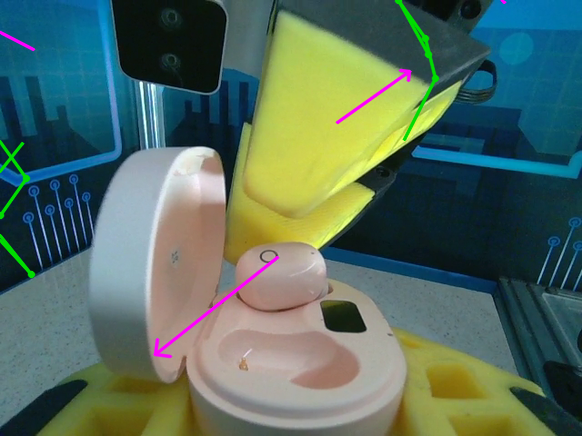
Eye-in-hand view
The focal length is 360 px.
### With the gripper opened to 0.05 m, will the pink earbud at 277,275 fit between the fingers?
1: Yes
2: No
1

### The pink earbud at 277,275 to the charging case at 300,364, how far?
0.019 m

